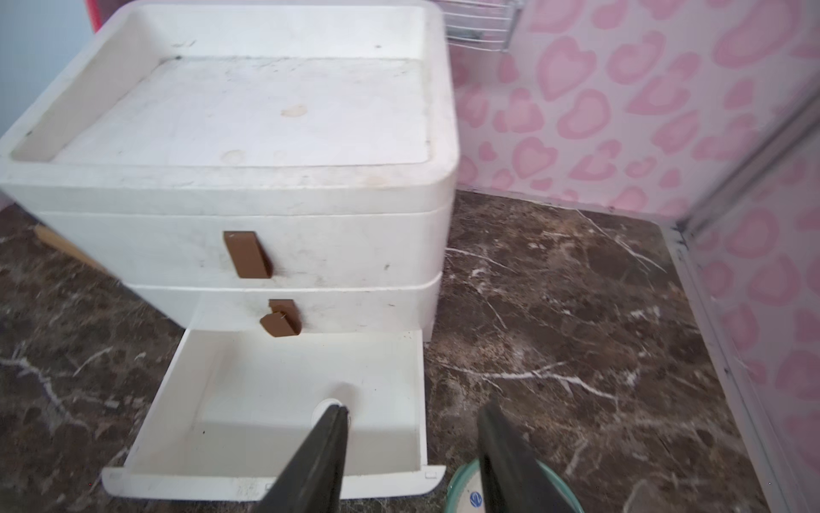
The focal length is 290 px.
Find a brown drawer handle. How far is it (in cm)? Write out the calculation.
Position in the image: (252, 262)
Edges: (239, 231), (258, 278)
Apparent size = √((258 − 239)² + (278 − 231)²) = 51 px
True size ≈ 3.4 cm
Distance from the camera = focal length × true size ÷ apparent size = 290 × 3.4 ÷ 51 = 19.3 cm
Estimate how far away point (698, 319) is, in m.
0.386
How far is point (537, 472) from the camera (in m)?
0.066
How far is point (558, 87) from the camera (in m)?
0.416
